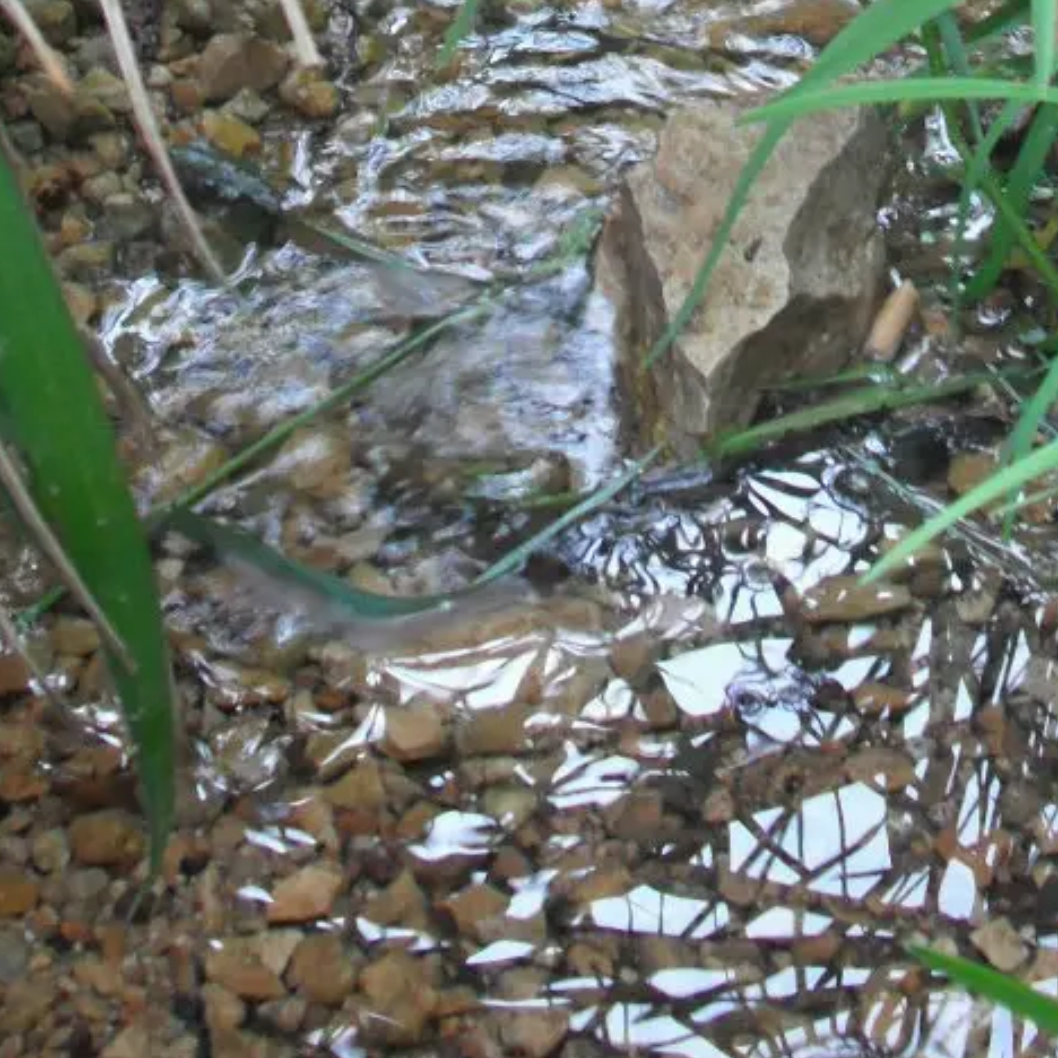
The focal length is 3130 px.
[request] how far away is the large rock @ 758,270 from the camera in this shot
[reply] approx. 57.3 in
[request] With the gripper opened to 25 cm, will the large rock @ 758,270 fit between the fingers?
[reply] yes
